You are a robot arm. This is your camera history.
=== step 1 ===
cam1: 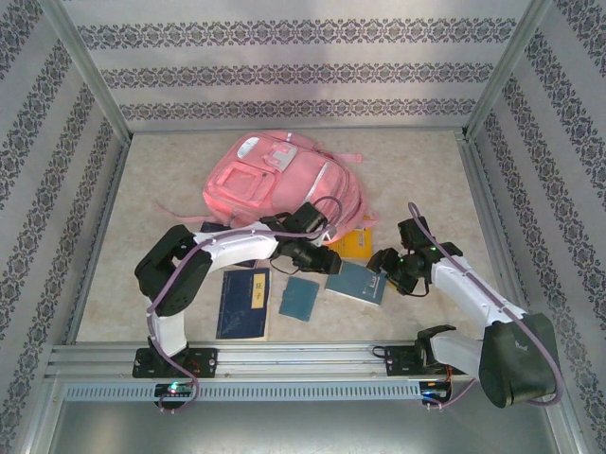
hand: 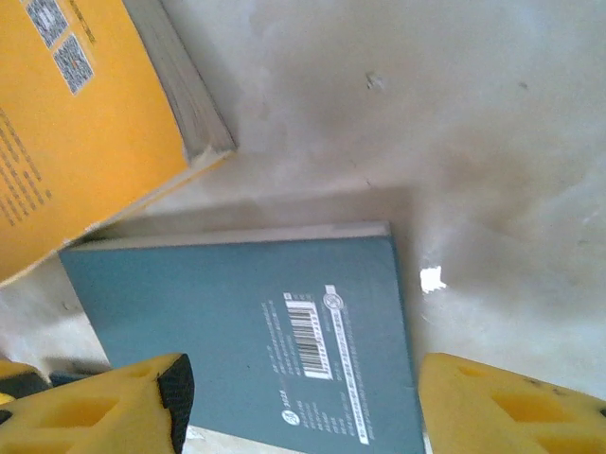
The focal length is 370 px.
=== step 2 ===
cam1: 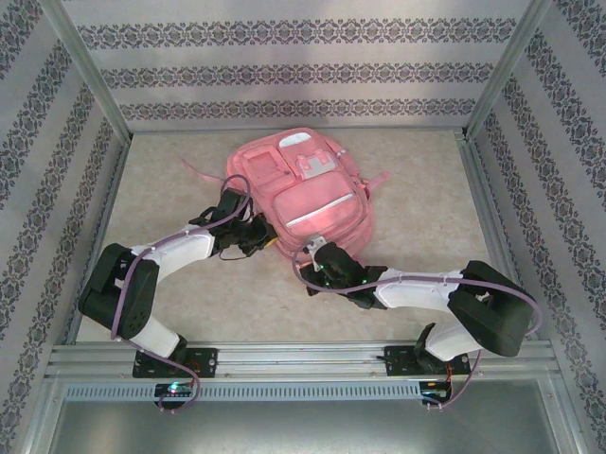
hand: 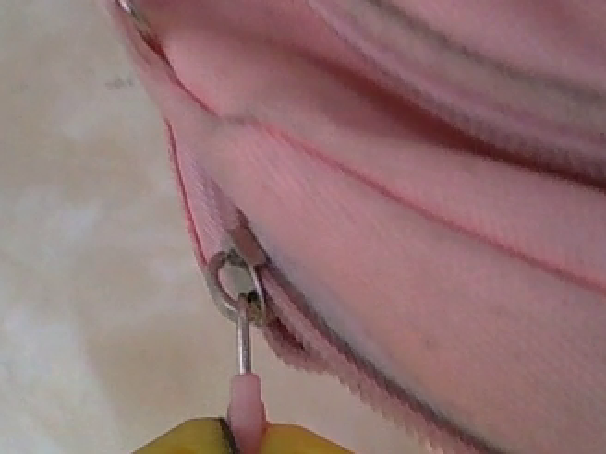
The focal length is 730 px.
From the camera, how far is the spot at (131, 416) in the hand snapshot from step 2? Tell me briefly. The depth is 15cm.
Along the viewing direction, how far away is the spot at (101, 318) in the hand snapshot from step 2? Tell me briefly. It's about 16cm away.
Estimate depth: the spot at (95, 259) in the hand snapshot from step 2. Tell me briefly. Close to 16cm.
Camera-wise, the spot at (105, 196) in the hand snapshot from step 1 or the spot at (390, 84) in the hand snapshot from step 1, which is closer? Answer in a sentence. I'd say the spot at (390, 84) in the hand snapshot from step 1.
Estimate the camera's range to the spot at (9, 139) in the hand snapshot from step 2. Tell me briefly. Estimated at 17cm.
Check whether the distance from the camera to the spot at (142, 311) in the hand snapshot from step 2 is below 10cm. No.
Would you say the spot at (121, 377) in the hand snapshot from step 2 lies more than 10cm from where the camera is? Yes.
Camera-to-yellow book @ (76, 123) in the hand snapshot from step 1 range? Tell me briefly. Depth: 12cm.
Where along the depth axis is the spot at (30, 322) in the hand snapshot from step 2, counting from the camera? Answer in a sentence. The spot at (30, 322) in the hand snapshot from step 2 sits about 16cm away.
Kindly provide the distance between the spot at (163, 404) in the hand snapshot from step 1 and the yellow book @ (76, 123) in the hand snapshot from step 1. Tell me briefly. Roughly 9cm in a straight line.
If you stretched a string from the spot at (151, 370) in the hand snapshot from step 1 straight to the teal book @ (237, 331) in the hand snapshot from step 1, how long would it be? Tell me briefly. About 6cm, straight-line.
